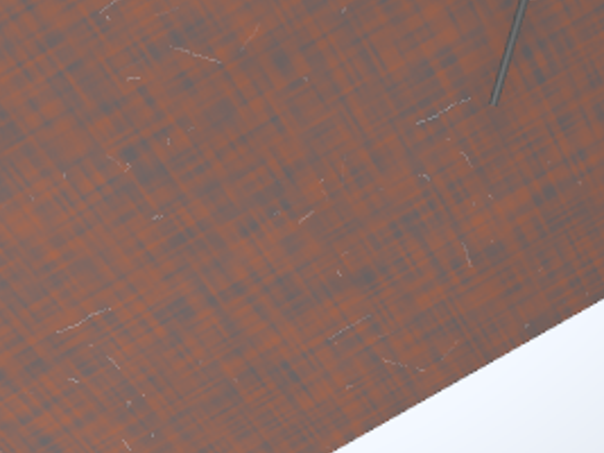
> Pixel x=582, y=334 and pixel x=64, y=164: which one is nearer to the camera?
Pixel x=64, y=164.
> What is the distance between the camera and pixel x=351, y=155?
52 cm.
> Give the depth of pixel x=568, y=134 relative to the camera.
53 cm.
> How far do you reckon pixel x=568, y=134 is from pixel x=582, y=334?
110 cm.
